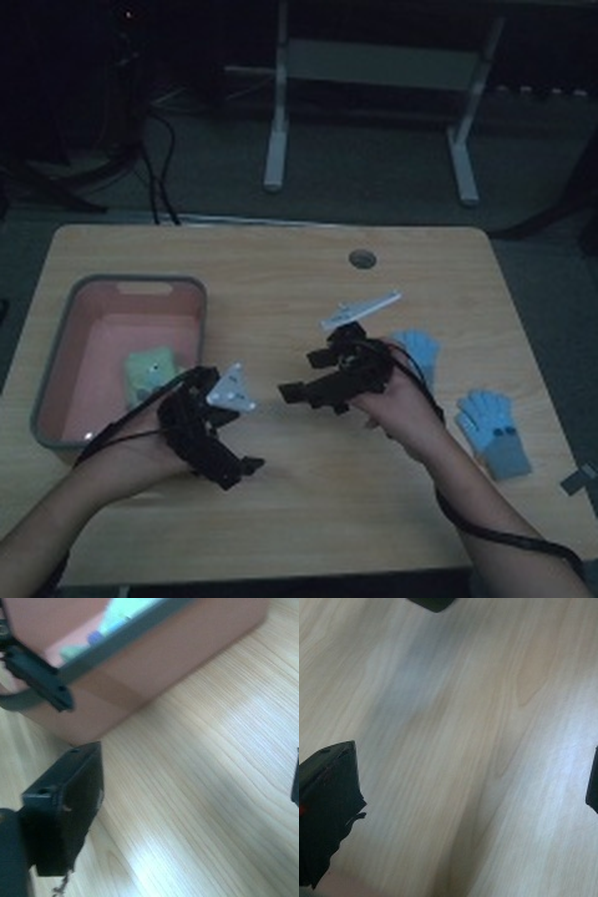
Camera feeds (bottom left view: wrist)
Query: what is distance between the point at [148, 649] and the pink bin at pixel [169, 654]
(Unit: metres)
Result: 0.024 m
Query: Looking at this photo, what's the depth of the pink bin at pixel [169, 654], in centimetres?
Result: 22.9 cm
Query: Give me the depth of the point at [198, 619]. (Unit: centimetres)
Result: 21.6 cm
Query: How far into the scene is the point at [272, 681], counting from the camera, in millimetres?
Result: 228 mm
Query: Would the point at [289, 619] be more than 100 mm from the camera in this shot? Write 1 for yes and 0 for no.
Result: 1
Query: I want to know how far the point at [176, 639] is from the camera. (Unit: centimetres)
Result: 22.0 cm
